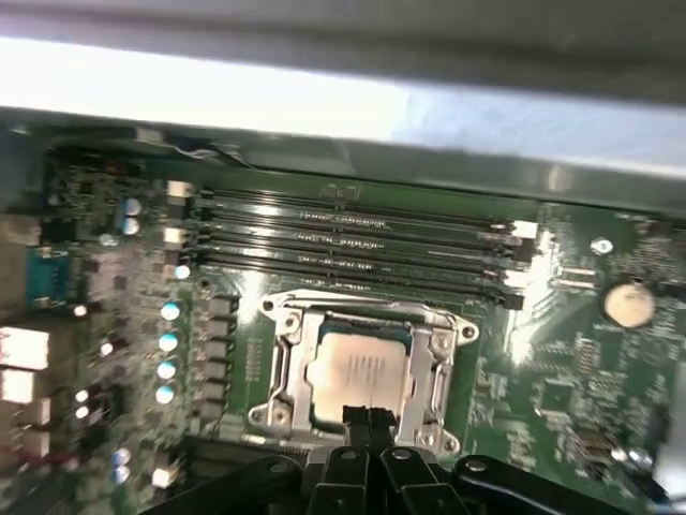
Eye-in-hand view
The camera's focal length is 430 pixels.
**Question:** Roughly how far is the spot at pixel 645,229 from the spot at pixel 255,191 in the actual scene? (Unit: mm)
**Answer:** 178

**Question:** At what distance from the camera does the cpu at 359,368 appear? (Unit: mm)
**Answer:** 196

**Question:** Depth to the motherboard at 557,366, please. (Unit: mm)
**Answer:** 197

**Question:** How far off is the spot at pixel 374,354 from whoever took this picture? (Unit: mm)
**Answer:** 195

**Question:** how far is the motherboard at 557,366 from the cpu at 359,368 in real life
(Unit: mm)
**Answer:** 93

